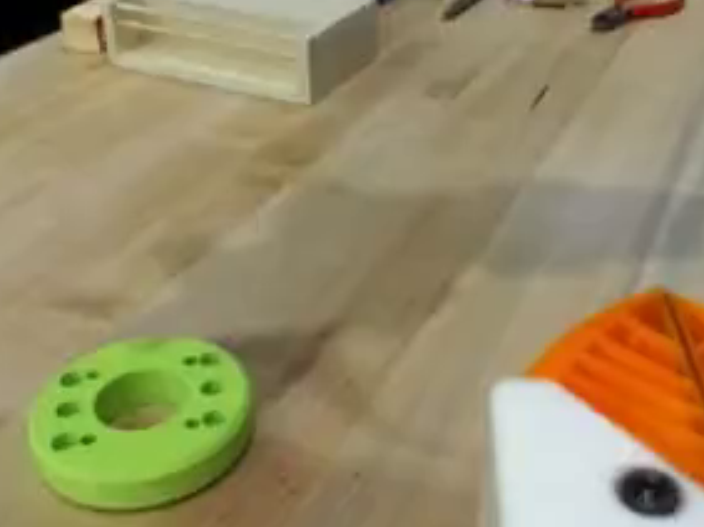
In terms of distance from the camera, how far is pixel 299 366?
0.431 meters

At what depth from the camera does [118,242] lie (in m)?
0.526

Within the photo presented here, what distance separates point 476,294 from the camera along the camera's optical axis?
1.554 ft

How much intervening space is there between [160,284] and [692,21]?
59.0cm

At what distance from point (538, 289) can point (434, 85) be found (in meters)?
0.277

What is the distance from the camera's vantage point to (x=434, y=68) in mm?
733

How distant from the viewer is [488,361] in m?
0.429

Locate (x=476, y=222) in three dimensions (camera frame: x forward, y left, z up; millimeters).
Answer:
(533, -74, 24)

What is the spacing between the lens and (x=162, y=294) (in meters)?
0.483

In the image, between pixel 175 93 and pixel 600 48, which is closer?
pixel 175 93

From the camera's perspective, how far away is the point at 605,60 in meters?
0.744

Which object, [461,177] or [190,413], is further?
[461,177]

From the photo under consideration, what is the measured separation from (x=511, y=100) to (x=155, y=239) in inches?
11.73

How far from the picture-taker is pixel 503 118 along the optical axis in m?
0.654

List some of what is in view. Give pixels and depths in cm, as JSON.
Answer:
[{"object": "green disc", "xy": [138, 421], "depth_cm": 40.1}]

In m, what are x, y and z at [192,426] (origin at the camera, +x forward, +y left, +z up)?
(0.378, 0.064, -0.066)

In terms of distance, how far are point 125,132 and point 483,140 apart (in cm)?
24.7

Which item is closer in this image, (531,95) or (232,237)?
(232,237)
